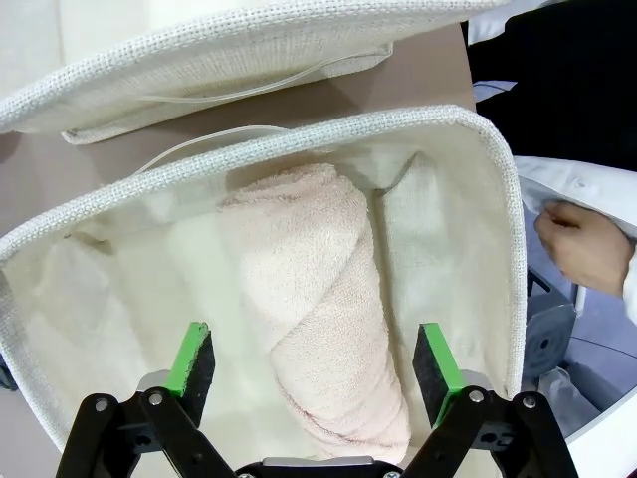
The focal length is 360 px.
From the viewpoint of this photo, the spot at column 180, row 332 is 23.2 cm away.
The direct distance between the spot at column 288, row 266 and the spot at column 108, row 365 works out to 13.7 cm.
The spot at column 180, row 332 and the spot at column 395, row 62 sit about 23.3 cm from each other.
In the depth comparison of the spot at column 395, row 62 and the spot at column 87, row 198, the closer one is the spot at column 87, row 198.
